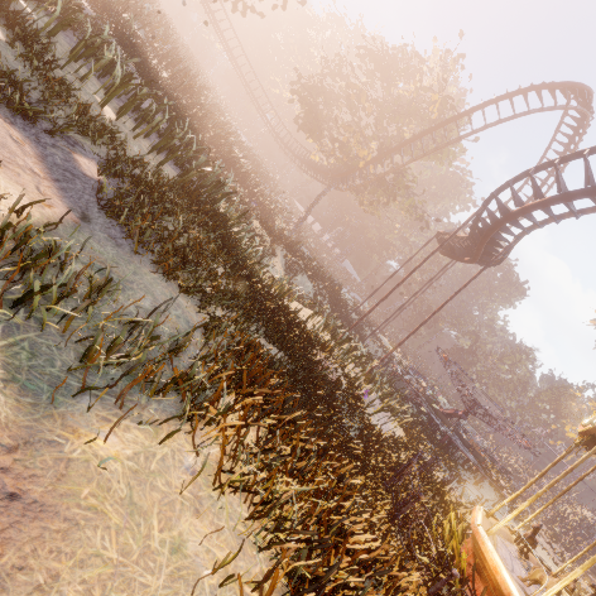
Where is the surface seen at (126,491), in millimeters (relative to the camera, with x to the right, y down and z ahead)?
(-1015, 1165, 2435)

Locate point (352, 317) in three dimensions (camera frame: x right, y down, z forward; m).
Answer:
(4.94, 1.80, 35.34)

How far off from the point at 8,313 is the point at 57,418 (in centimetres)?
78

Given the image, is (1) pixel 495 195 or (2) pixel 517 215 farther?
(1) pixel 495 195

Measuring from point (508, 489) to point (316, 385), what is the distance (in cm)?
2460

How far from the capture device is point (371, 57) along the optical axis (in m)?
33.8

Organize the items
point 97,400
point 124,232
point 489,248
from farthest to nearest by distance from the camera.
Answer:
point 489,248
point 124,232
point 97,400

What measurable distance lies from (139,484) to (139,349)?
1.23m

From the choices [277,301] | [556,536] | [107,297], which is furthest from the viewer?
[556,536]

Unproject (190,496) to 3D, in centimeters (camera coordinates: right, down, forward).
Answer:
(-74, 139, 279)

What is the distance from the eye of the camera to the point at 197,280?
6.84m

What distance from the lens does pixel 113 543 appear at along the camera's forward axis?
6.93 ft

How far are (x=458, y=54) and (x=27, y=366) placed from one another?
140 feet

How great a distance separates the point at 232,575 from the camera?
2.34m

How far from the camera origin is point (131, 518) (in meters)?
2.32

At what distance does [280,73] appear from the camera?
65663mm

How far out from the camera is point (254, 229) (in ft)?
71.9

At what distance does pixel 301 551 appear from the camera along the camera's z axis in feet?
9.52

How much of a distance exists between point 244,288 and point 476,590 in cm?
871

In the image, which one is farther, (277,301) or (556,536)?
(556,536)

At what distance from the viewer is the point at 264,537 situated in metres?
2.92

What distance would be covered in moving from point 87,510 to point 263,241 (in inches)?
800
